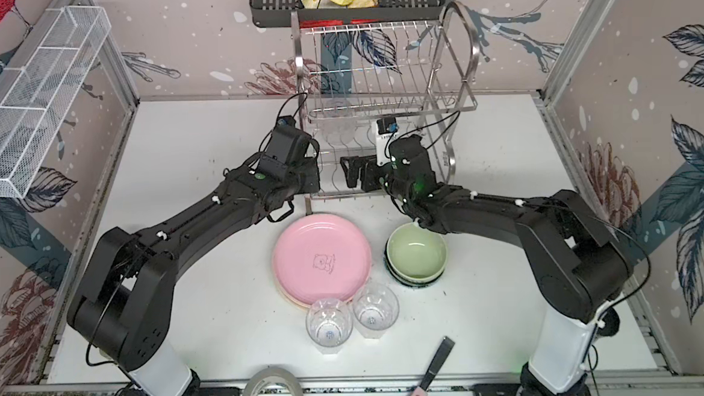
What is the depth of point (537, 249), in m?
0.511
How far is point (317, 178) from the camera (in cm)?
80.4
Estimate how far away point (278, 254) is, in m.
0.918
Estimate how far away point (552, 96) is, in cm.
125.2
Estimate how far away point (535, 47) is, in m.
1.172
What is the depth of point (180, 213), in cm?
54.7
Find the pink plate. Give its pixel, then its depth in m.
(319, 256), 0.908 m
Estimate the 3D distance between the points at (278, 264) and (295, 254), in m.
0.044
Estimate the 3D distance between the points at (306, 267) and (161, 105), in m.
0.658
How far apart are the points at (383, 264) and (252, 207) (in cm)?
37.4
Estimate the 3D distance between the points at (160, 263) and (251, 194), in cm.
17.8
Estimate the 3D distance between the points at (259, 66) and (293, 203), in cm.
53.7
